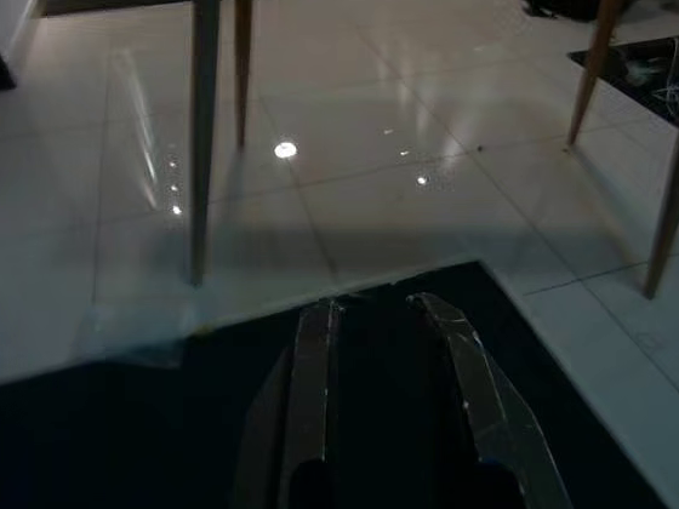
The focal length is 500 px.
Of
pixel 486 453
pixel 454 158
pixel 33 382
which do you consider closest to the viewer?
pixel 486 453

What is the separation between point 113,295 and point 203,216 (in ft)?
0.882

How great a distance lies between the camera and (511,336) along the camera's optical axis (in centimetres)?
95.9

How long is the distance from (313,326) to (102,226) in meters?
1.206

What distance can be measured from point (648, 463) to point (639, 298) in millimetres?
366

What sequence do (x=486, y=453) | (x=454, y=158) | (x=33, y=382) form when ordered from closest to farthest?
1. (x=486, y=453)
2. (x=33, y=382)
3. (x=454, y=158)

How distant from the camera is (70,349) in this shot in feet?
3.029

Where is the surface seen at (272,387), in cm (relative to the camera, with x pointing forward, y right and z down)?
(8.2, -1.1, 2.2)

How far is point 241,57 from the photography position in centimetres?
119.1

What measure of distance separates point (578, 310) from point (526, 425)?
105.3 centimetres

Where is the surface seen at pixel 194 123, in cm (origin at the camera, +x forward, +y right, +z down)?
(84.9, -24.9, -22.6)

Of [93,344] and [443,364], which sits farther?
[93,344]

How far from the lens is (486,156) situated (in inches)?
54.86

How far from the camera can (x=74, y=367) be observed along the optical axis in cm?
88.9

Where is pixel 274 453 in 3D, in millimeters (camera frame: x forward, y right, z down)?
(69, -9, 28)

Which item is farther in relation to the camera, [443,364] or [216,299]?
[216,299]

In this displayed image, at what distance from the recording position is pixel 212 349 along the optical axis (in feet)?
3.017

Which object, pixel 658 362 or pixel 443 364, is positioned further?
pixel 658 362

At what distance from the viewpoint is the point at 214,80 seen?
2.670ft

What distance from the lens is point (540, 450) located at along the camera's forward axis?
69 millimetres

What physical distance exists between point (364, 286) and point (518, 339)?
321 mm

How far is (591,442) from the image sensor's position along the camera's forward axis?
82.1 cm

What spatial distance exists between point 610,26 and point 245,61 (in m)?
0.876
